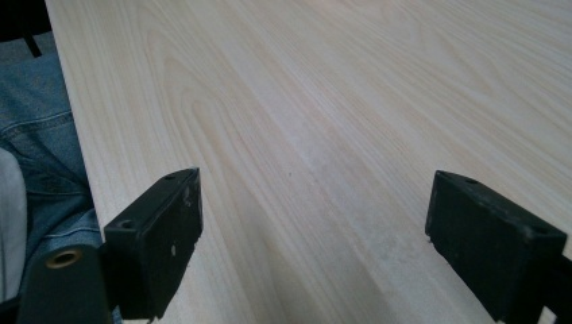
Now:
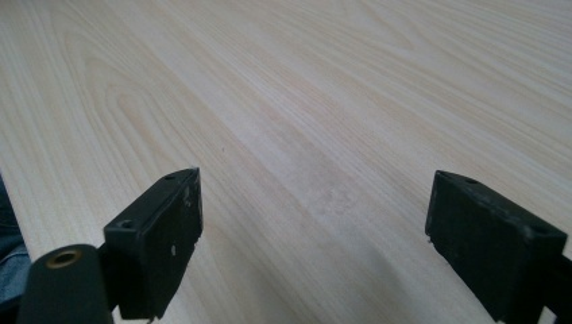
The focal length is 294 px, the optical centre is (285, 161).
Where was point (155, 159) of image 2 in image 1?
[224, 173]
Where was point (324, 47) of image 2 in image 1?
[398, 81]
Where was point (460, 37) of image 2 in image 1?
[546, 89]
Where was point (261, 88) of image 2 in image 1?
[331, 115]
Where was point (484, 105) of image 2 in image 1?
[567, 171]
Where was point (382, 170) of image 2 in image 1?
hidden
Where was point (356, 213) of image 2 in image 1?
[419, 265]
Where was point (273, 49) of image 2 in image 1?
[346, 75]
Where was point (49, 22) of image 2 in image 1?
[135, 17]
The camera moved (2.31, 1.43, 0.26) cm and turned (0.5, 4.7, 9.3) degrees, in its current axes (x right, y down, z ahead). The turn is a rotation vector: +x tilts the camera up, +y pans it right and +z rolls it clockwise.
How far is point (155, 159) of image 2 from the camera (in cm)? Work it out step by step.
Match in image 1: (224, 173)
Lens distortion: small
Corrected for the turn = (224, 173) rotated by (-0.5, -4.7, -9.3) degrees = (201, 188)
Shift in x = 201 - 155 = 46 px
Pixels from centre = 201 - 285 = -84 px
Depth = (focal length × move right - pixels from centre × move ahead) / shift = (294 × 2.31 - (-84) × 0.26) / 46 = (679.14 - (-21.84)) / 46 = 700.98 / 46 = 15.2 cm
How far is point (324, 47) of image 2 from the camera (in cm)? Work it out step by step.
Match in image 1: (398, 81)
Lens distortion: small
Corrected for the turn = (398, 81) rotated by (-0.5, -4.7, -9.3) degrees = (357, 71)
Shift in x = 357 - 324 = 33 px
Pixels from centre = 357 - 285 = 72 px
Depth = (focal length × move right - pixels from centre × move ahead) / shift = (294 × 2.31 - 72 × 0.26) / 33 = (679.14 - 18.72) / 33 = 660.42 / 33 = 20.0 cm
